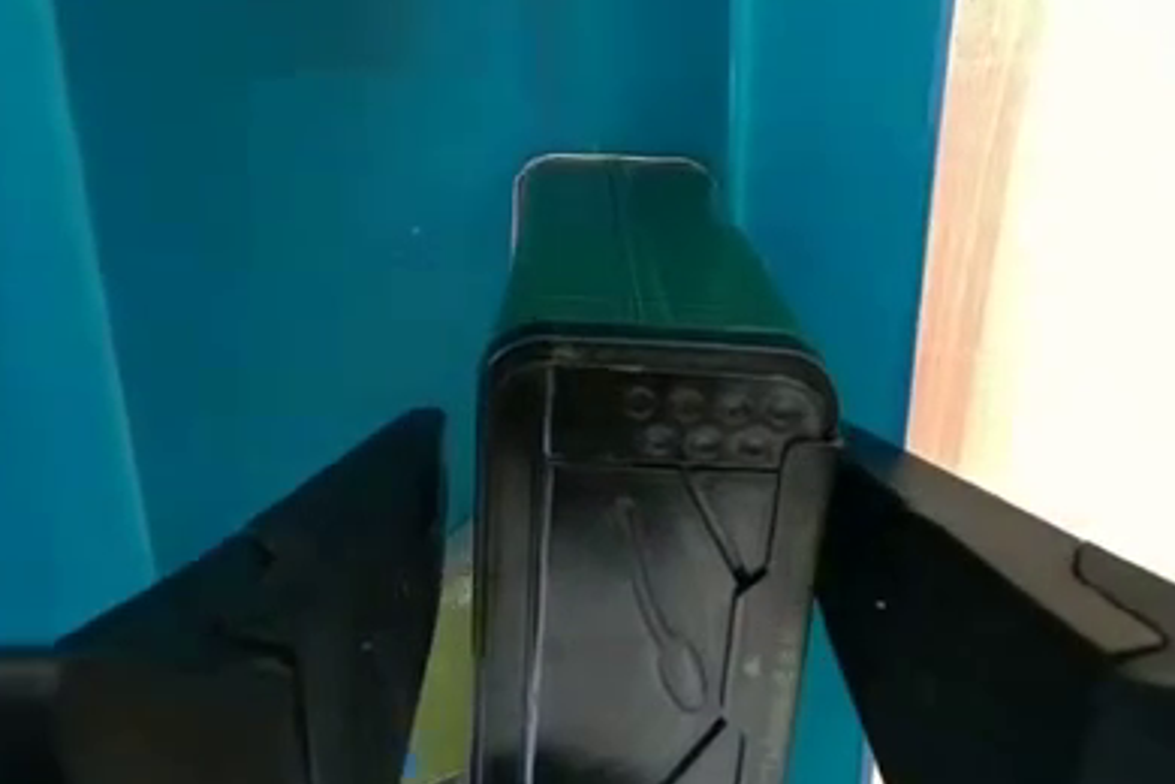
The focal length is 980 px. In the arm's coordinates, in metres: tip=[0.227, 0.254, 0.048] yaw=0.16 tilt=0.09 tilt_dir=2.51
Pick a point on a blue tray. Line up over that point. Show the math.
Blue tray: pixel (326, 101)
Spot straight below the gripper: (630, 454)
Gap right in the picture ~ -0.048 m
Gap up in the picture ~ 0.032 m
Picture right, in the arm's axes = (cos(yaw), sin(yaw)) = (cos(0.16), sin(0.16)) = (0.987, 0.159)
Picture up, in the arm's axes = (-sin(yaw), cos(yaw)) = (-0.159, 0.987)
Move = gap right * picture right + gap up * picture up = -0.048 * (0.987, 0.159) + 0.032 * (-0.159, 0.987) = (-0.052, 0.024) m
Goal = tip + move = (0.227, 0.254) + (-0.052, 0.024) = (0.175, 0.278) m
Distance to move = sqrt((-0.052)**2 + 0.024**2) = 0.057 m
Lined up before the move (within 0.02 m)? 0.057 >= 0.02, so no
